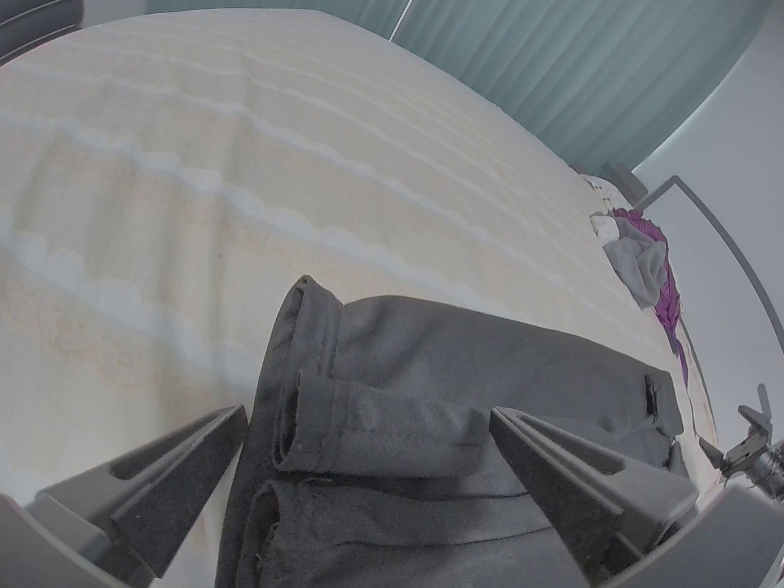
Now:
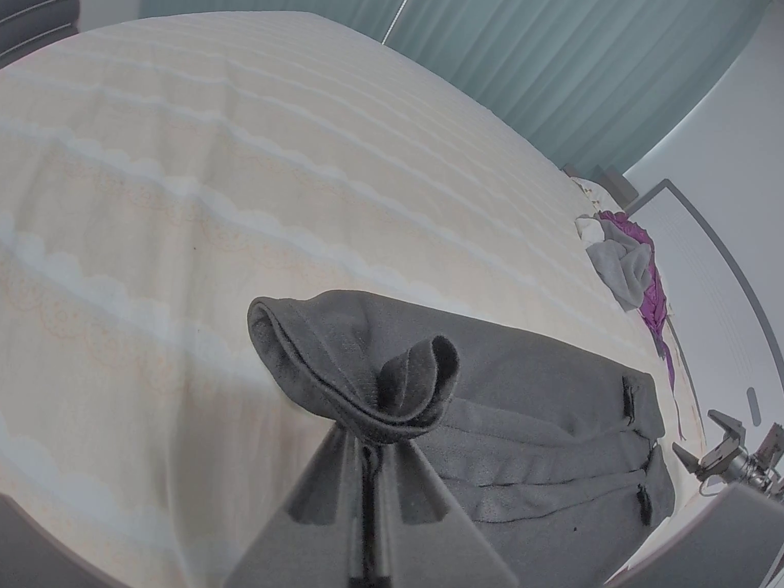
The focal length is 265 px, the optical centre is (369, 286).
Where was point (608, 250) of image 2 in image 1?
[624, 248]
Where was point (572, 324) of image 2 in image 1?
[599, 324]
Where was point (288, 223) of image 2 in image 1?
[322, 221]
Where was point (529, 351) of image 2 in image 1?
[566, 354]
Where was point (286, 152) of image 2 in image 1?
[312, 146]
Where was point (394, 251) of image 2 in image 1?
[432, 251]
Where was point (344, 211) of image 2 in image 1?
[378, 208]
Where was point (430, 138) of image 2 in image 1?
[450, 134]
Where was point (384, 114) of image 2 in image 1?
[404, 110]
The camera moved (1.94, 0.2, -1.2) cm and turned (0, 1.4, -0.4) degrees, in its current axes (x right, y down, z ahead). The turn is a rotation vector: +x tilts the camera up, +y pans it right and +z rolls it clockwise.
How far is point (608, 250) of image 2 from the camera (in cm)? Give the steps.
Match in image 1: (624, 248)
Lens distortion: too large to triangulate
Depth ~ 43.6 cm
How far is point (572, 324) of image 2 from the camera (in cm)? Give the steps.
Match in image 1: (599, 324)
Lens distortion: too large to triangulate
Depth ~ 26.2 cm
